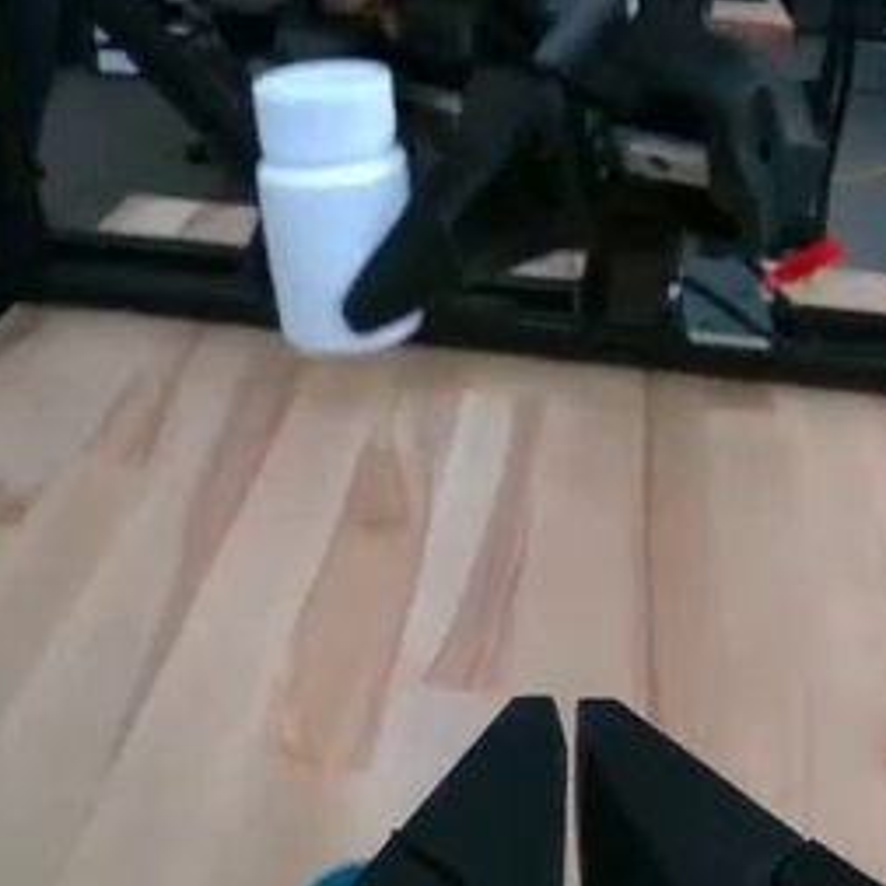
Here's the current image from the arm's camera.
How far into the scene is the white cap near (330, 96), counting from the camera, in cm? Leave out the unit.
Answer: 28.6
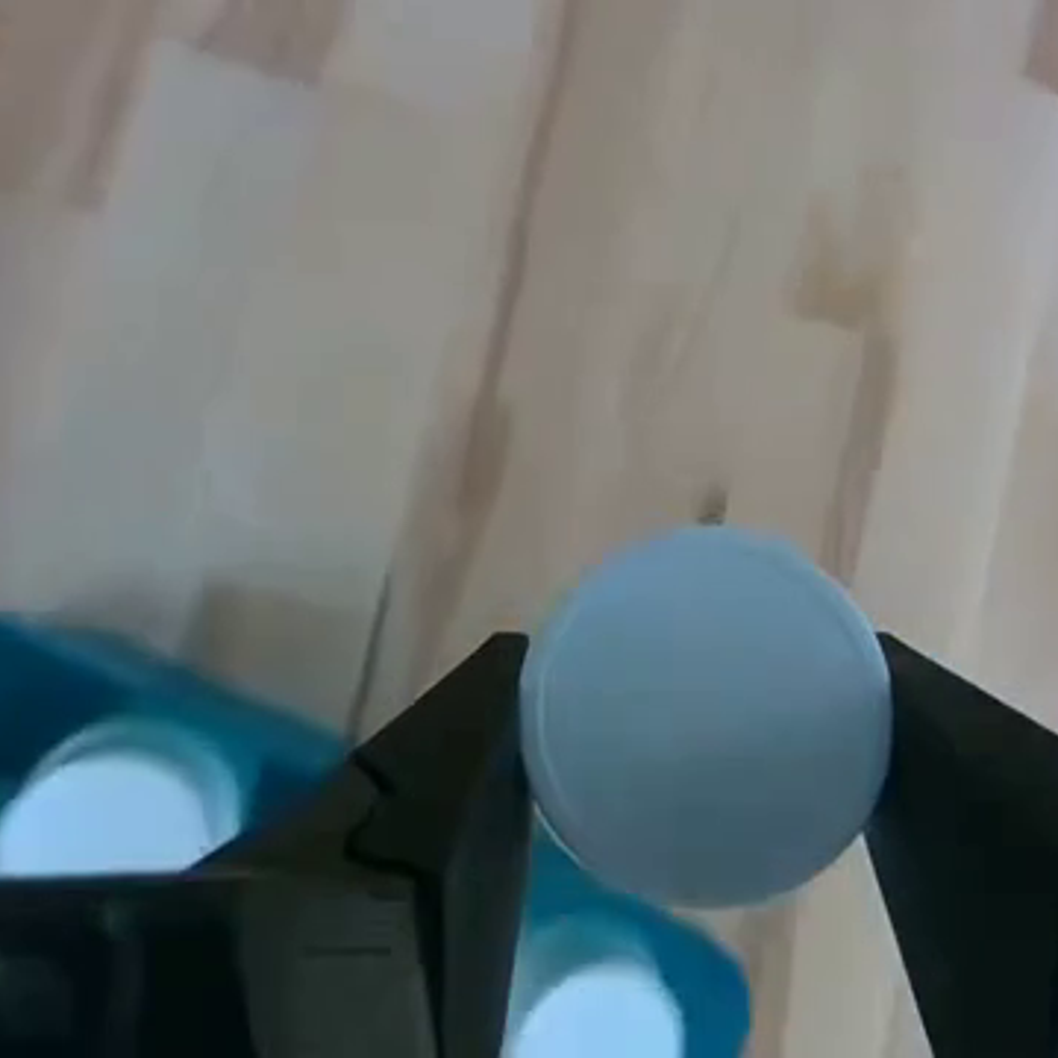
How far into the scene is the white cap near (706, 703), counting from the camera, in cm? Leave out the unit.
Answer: 8.8
